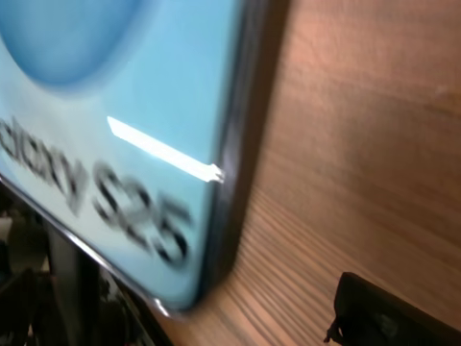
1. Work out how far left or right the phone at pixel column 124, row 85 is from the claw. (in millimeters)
7 mm to the left
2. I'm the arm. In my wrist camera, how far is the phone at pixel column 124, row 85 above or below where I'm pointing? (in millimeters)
65 mm up
